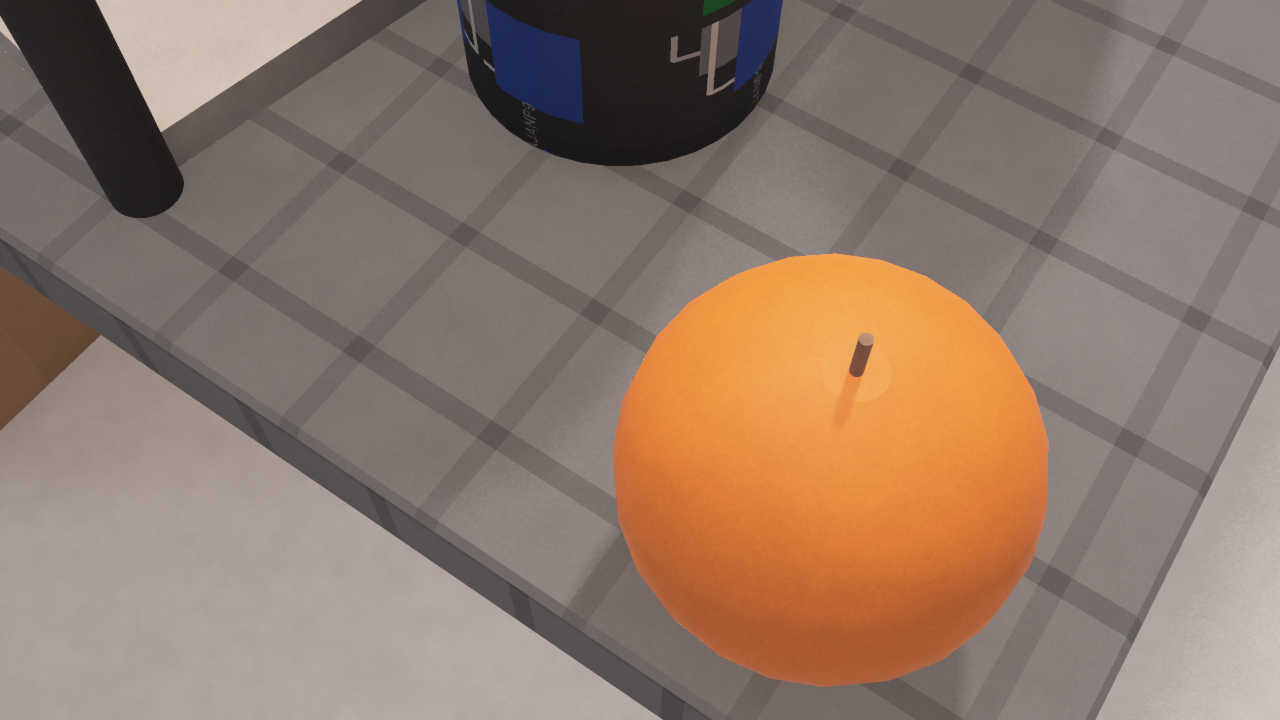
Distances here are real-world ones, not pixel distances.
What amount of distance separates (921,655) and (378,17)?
22.8 centimetres

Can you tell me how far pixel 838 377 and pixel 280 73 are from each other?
19.3 cm

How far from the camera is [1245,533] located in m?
1.258

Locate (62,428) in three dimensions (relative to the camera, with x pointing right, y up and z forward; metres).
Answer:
(-0.604, -0.072, 1.308)

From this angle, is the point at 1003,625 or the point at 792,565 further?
the point at 1003,625

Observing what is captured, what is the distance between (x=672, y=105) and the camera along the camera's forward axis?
30.0 centimetres

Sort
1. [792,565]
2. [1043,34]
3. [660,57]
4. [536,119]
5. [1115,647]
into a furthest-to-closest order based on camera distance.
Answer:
[1043,34] > [536,119] > [660,57] > [1115,647] > [792,565]

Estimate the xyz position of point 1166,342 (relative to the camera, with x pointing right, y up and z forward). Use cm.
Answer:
(12.6, 0.4, 29.9)

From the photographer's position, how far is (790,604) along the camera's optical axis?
0.678 feet

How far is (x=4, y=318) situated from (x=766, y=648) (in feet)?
3.960

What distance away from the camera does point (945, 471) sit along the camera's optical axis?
8.02 inches

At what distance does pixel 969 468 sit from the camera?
205 millimetres

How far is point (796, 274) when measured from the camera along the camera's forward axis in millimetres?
225

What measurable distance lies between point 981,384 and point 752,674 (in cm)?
8.4

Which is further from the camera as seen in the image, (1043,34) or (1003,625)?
(1043,34)

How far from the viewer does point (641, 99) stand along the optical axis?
29.6cm

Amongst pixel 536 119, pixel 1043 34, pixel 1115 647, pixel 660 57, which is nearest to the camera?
pixel 1115 647

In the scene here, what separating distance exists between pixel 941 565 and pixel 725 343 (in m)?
0.052

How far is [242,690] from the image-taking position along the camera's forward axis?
3.845ft

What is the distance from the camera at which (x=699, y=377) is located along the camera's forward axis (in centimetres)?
21.5

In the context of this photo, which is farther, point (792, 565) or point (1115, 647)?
point (1115, 647)

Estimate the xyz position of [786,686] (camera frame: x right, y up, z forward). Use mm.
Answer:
(30, -67, 257)

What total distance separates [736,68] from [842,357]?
0.117m
